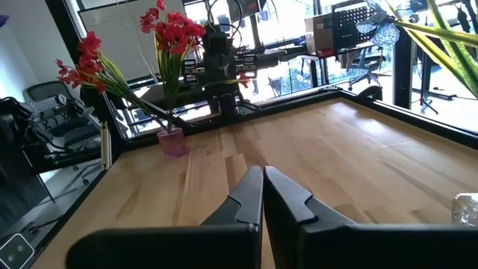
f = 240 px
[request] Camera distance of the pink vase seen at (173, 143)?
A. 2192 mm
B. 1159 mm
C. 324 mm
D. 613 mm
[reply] D
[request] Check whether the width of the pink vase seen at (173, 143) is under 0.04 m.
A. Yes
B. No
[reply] B
